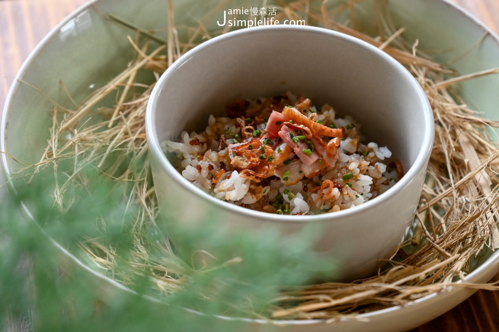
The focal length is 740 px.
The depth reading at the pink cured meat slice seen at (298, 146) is 11.7 inches.
